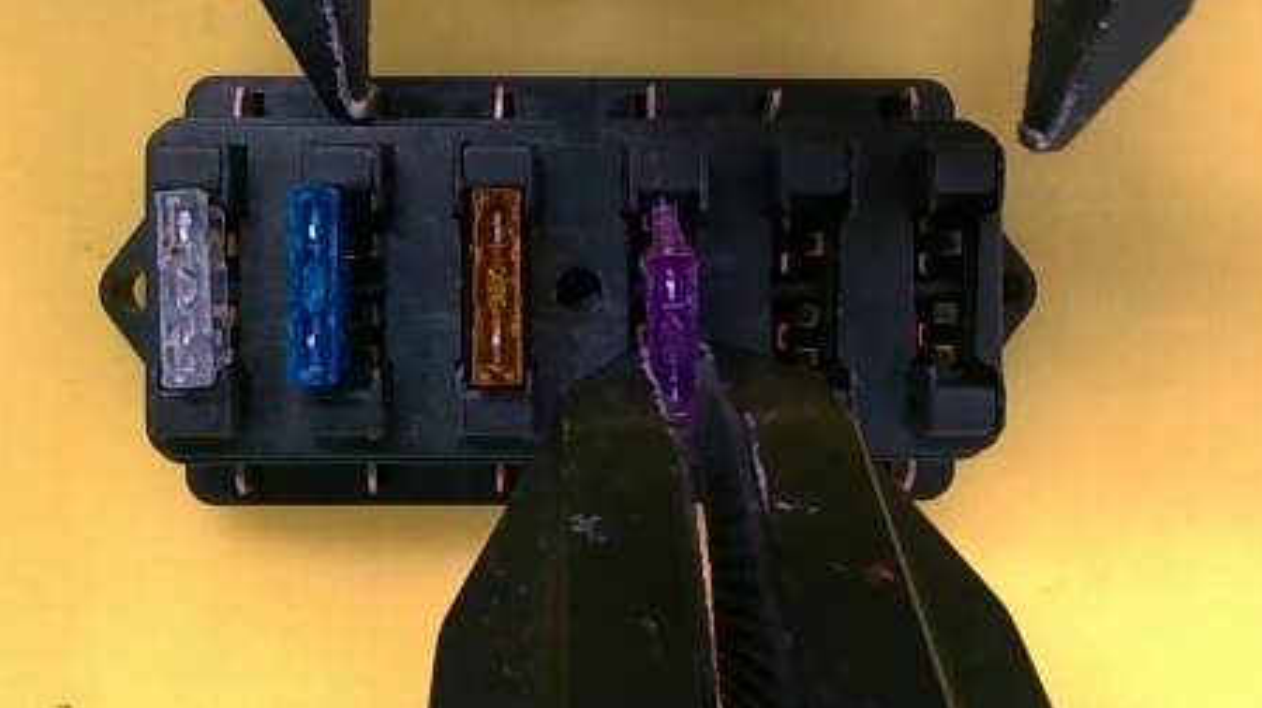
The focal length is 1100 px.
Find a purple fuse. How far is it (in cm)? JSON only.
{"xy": [670, 262], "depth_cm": 10.8}
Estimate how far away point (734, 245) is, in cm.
11.9
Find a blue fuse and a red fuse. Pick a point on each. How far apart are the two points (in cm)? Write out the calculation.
Blue fuse: at (319, 212), depth ≈ 11.4 cm
Red fuse: at (496, 366), depth ≈ 11.5 cm
Difference in the image plane ≈ 2.4 cm
Depth difference = 11.5 − 11.4 = 0.1 cm
Total distance = √(difference in the image plane² + depth difference²) = √(2.4² + 0.1²) = 2.4 cm
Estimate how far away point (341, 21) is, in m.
0.100
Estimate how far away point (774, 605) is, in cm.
6.3
